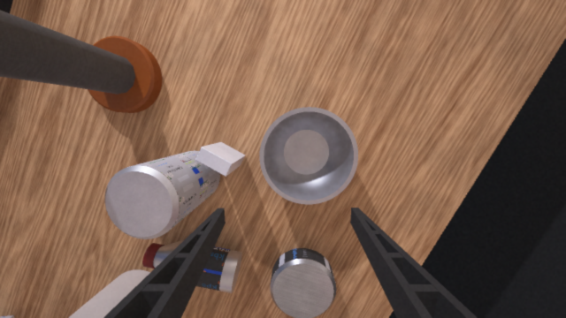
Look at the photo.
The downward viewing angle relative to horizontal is 81 deg.
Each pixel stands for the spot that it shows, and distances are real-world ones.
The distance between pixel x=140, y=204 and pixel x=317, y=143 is 0.202 m.
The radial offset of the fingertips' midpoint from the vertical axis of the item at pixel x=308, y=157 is 0.025 m.
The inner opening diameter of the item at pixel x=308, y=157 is 0.098 m.
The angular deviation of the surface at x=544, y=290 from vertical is 0 deg.
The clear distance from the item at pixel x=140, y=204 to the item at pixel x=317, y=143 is 0.063 m.
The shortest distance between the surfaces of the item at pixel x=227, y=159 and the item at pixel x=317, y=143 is 0.026 m.
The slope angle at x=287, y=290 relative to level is 0 deg.
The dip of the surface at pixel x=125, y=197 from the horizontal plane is 0 deg.
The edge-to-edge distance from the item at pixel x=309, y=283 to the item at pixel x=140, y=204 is 0.127 m.
